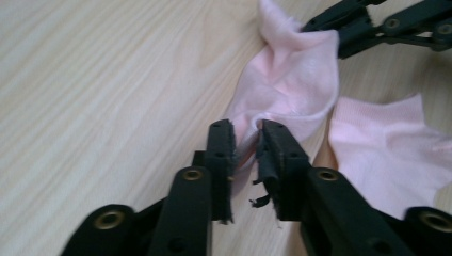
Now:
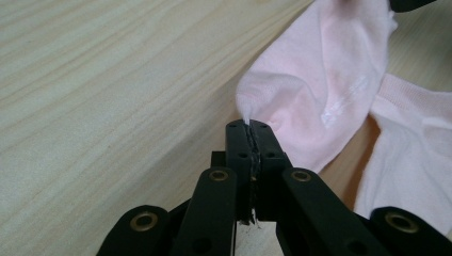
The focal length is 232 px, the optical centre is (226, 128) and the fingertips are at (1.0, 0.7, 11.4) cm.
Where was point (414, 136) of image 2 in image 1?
[376, 153]
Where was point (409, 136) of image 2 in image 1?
[372, 154]
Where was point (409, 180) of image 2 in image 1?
[383, 197]
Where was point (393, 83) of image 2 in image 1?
[347, 105]
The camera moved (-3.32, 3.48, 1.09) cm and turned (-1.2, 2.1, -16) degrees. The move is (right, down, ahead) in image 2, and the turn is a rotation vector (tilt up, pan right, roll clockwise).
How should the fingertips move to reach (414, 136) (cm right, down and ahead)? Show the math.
Same point in image 1: (376, 153)
Lens distortion: small
With the camera's turn undone = (376, 153) rotated by (1.2, -2.1, 16) degrees = (352, 186)
Parallax in x = 352 - 414 = -62 px
Pixels from centre = 352 - 226 = 126 px
Depth = (focal length * move right - pixels from centre * move ahead) / parallax = (232 * (-3.32) - 126 * 1.09) / (-62) = (-770.24 - 137.34) / (-62) = -907.58 / (-62) = 14.6 cm
Right of the camera ~ 12.0 cm
Down from the camera ~ 0.5 cm
Offset = (right, down, depth) - fingertips = (12.0, 0.5, 14.6) - (1.0, 0.7, 11.4) = (11.0, -0.2, 3.2) cm
Would the fingertips close on that exact spot? no
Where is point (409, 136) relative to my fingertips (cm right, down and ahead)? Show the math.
Same point in image 1: (372, 154)
Lens distortion: small
With the camera's turn undone = (372, 154) rotated by (1.2, -2.1, 16) degrees = (348, 186)
Parallax in x = 348 - 409 = -61 px
Pixels from centre = 348 - 226 = 122 px
Depth = (focal length * move right - pixels from centre * move ahead) / parallax = (232 * (-3.32) - 122 * 1.09) / (-61) = (-770.24 - 132.98) / (-61) = -903.22 / (-61) = 14.8 cm
Right of the camera ~ 11.9 cm
Down from the camera ~ 0.5 cm
Offset = (right, down, depth) - fingertips = (11.9, 0.5, 14.8) - (1.0, 0.7, 11.4) = (10.9, -0.2, 3.4) cm
Would the fingertips close on that exact spot? no
